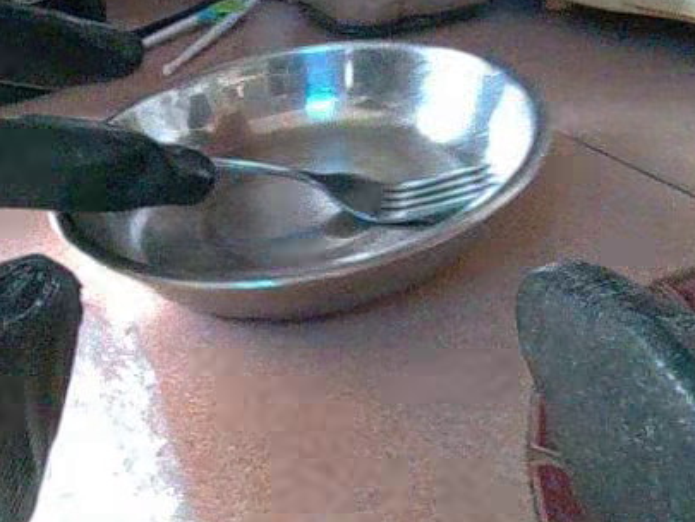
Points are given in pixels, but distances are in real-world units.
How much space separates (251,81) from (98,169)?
109 mm

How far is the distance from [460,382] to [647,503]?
109 mm

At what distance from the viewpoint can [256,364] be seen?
18.9 centimetres

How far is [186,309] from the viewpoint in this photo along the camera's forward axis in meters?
0.208

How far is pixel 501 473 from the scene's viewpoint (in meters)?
0.160

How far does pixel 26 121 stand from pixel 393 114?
14.3 centimetres

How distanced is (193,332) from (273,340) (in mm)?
25

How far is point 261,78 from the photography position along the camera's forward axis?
11.18 inches

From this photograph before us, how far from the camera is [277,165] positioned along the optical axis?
274 mm

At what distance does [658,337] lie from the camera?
7.6 centimetres

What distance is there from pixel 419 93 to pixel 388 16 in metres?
0.162

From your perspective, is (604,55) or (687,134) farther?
(604,55)

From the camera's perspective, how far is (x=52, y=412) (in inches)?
3.28

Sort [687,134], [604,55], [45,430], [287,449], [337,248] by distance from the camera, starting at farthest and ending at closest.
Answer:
1. [604,55]
2. [687,134]
3. [337,248]
4. [287,449]
5. [45,430]

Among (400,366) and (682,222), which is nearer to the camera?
(400,366)

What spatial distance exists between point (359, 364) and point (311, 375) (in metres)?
0.014

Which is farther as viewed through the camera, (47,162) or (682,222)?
(682,222)

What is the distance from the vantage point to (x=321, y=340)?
19.7 cm

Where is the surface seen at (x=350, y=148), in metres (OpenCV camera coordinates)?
(0.000, -0.045, 0.275)

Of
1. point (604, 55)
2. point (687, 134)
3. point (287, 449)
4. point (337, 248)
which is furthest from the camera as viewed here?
point (604, 55)

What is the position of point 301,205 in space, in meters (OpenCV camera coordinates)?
(-0.018, -0.021, 0.257)

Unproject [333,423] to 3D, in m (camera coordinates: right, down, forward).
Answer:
(-0.004, 0.040, 0.172)

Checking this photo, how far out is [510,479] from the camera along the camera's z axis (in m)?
0.158
